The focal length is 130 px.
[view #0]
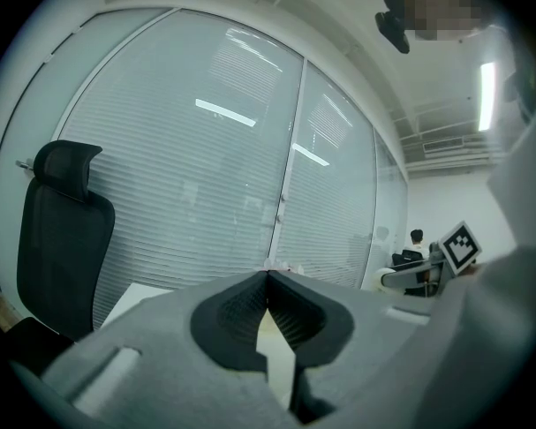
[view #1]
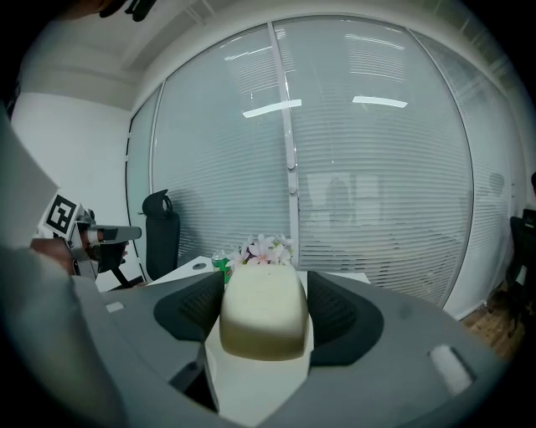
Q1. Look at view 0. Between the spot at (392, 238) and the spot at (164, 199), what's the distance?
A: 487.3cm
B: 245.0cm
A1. B

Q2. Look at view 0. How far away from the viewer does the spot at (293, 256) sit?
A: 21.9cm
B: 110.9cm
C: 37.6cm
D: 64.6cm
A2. D

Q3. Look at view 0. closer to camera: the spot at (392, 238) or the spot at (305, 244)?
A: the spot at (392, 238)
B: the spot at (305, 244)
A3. B

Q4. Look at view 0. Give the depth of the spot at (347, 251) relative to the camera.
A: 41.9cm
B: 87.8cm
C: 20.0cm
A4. B

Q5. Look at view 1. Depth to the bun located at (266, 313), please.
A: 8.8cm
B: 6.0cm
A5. B

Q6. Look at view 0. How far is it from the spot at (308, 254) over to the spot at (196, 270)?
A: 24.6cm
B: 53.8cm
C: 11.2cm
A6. B

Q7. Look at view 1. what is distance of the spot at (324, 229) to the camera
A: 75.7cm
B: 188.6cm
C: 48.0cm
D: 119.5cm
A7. C

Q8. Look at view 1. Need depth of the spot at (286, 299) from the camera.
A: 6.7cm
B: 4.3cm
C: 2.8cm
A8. A

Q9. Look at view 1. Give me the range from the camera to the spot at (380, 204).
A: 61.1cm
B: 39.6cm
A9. B

